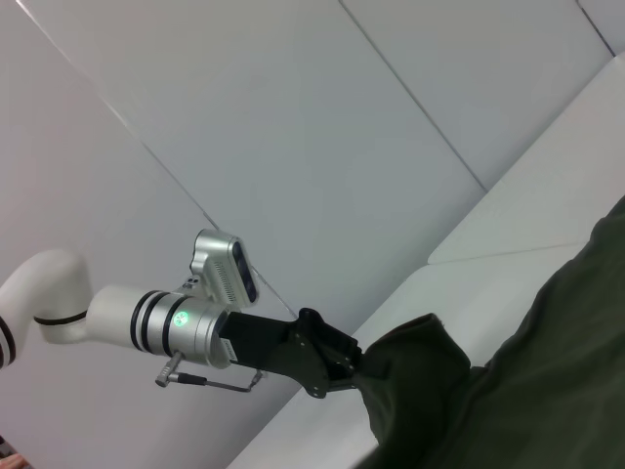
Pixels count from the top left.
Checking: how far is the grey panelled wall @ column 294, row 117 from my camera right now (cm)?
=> roughly 100.1 cm
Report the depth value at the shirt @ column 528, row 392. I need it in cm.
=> roughly 46.2 cm
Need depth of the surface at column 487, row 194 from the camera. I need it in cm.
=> roughly 104.7 cm
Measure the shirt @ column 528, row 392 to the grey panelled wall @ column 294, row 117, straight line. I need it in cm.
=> roughly 66.0 cm
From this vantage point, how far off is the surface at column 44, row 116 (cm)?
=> roughly 87.6 cm
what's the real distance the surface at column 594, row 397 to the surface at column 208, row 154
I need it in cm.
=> roughly 69.8 cm
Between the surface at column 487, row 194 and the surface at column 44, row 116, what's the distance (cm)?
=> roughly 72.8 cm
